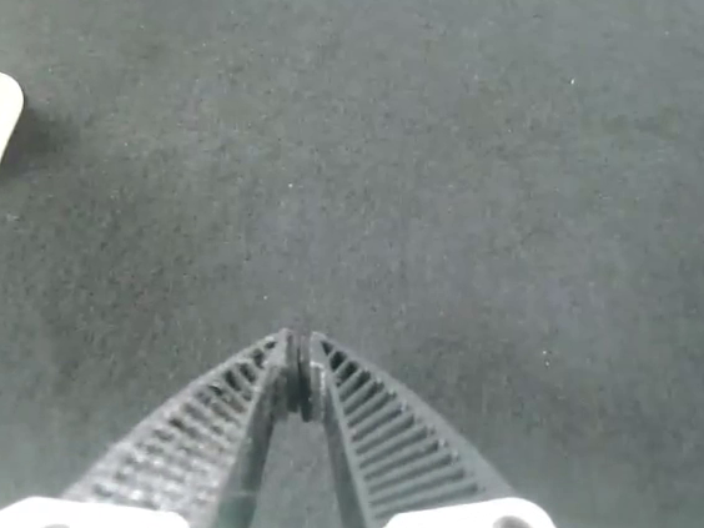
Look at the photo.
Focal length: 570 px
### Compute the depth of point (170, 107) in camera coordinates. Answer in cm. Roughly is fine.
21

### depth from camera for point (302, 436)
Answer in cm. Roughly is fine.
17

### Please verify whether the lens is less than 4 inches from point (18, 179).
No.

